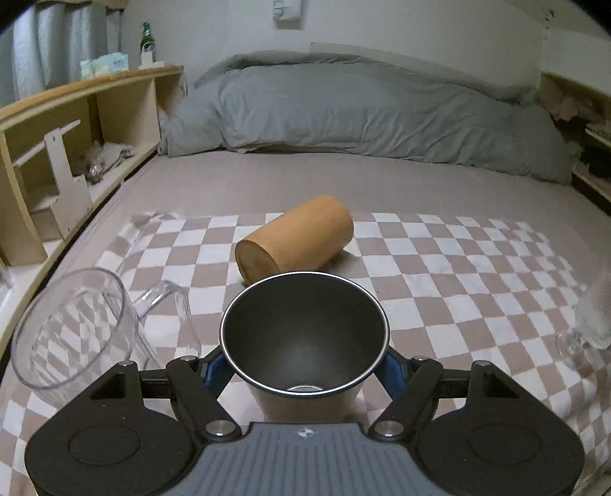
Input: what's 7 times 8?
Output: 56
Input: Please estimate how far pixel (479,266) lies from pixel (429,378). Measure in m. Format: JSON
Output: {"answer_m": 0.338}
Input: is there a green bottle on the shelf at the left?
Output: Yes, there's a green bottle on top of the shelf.
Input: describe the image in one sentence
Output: A black gripper is in front of a metal cup on a bed with a brown and white checkered cloth, with a clear mug, a tan cylindrical object and a stemmed glass around it and a grey pillow behind.
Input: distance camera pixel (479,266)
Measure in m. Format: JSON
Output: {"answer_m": 0.345}
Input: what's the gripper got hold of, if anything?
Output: a metal cup
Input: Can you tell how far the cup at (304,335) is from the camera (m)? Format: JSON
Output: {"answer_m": 0.170}
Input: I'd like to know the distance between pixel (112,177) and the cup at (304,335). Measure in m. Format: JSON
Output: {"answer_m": 0.737}
